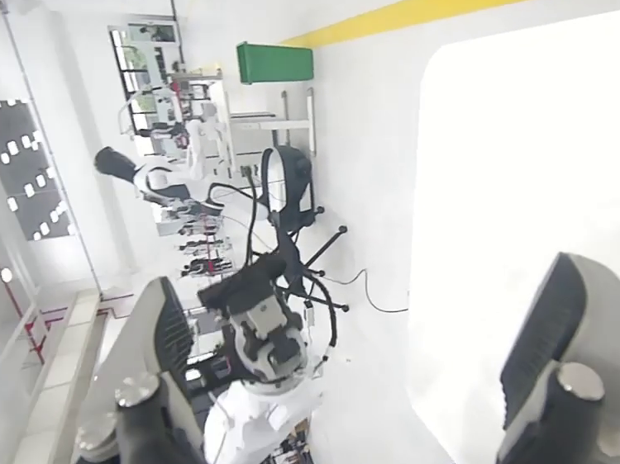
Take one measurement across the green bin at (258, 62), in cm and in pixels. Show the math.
Real size ≈ 50.1 cm
Edges: (238, 64), (312, 60)
Size in the image = √((312 − 238)² + (64 − 60)²) = 74 px
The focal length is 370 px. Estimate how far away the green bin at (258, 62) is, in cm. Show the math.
Distance from the camera = focal length × real size / size in the image = 370 × 50.1 / 74 = 250.5 cm
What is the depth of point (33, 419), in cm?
585.0
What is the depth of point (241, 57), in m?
2.367
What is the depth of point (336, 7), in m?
2.118
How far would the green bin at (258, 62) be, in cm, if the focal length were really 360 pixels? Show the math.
Distance from the camera = focal length × real size / size in the image = 360 × 50.1 / 74 = 243.7 cm
